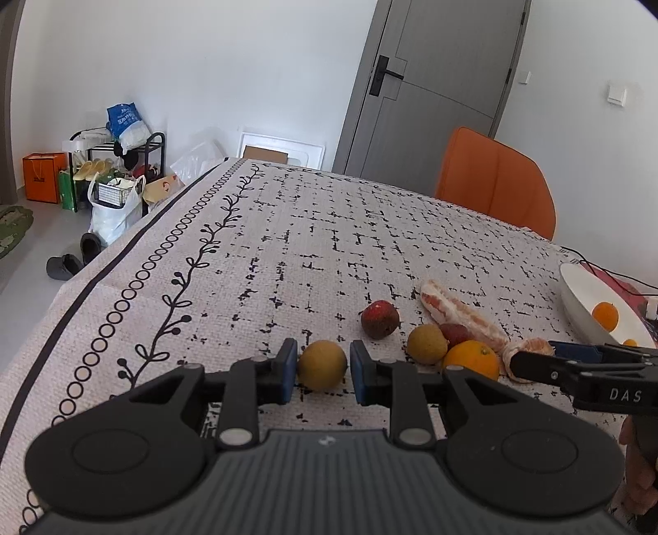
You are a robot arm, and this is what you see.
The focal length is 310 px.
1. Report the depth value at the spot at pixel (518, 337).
Around 9.4 inches.
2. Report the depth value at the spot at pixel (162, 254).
Around 8.3 inches.
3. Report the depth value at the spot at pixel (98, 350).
Around 5.2 inches.
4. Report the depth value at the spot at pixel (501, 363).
Around 8.0 inches.
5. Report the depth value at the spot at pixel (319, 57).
Around 51.6 inches.
